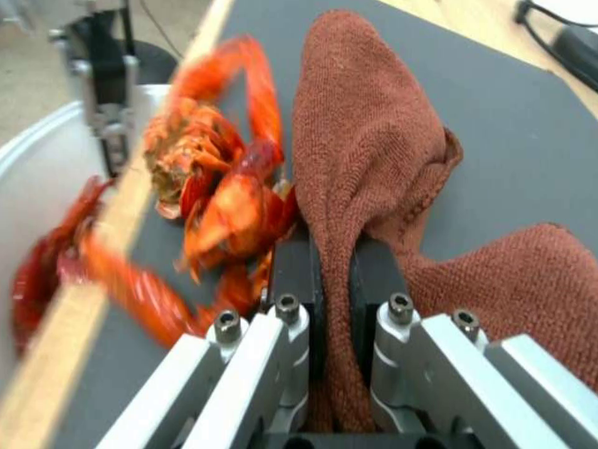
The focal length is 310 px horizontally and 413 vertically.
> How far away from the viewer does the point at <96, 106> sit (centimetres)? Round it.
25 cm from the camera.
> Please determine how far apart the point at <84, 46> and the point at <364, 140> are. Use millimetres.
It's about 225 mm.
